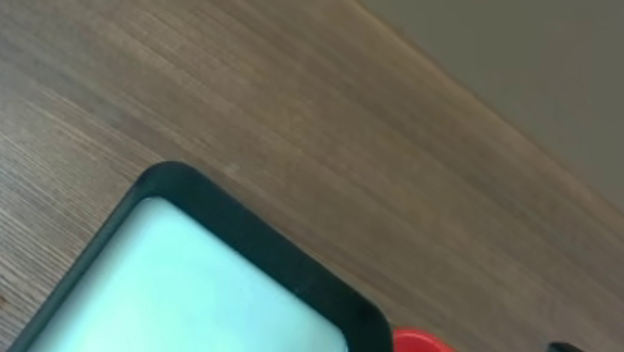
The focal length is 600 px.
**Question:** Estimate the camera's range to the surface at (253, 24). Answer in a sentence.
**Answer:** From the lens, the surface at (253, 24) is about 0.47m away.

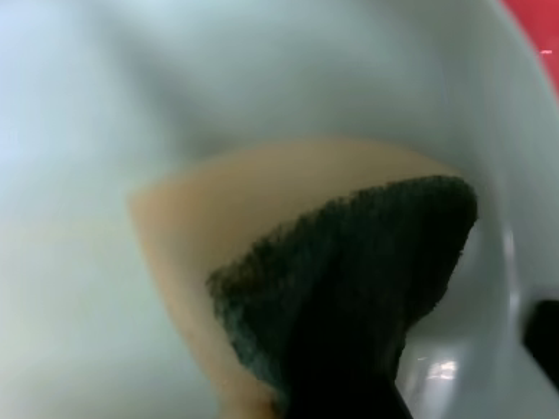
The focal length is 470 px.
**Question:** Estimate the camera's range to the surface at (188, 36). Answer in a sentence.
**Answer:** From the lens, the surface at (188, 36) is about 0.09m away.

